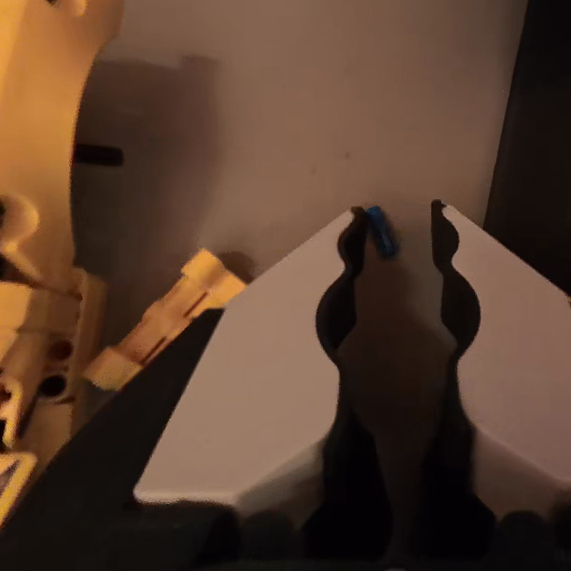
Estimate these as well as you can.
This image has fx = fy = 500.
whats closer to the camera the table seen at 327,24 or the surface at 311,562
The surface at 311,562.

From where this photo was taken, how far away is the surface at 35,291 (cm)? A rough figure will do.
Approx. 11 cm.

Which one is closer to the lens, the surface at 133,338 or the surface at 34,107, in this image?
The surface at 34,107.

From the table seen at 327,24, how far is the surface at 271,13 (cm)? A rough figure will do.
Approx. 2 cm.

